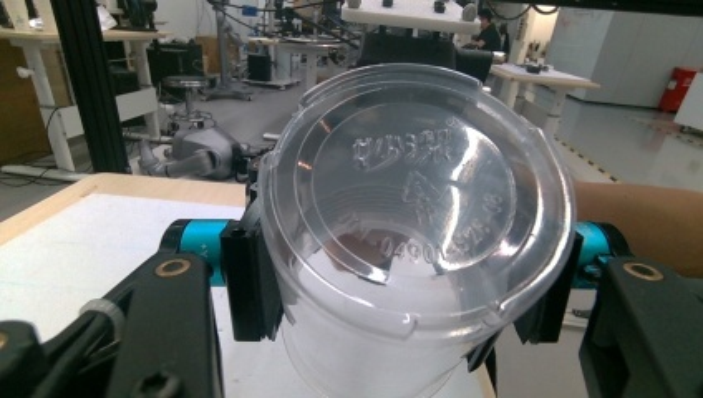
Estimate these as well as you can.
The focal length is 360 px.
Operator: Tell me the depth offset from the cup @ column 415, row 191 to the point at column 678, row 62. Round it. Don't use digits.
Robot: four hundred eleven centimetres
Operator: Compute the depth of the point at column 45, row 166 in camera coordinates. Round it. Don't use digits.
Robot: two hundred six centimetres
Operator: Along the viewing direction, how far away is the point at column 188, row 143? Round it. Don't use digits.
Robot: two hundred five centimetres
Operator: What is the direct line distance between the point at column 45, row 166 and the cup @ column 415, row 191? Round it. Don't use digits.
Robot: two hundred sixty-seven centimetres
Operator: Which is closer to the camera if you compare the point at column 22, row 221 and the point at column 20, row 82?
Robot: the point at column 22, row 221
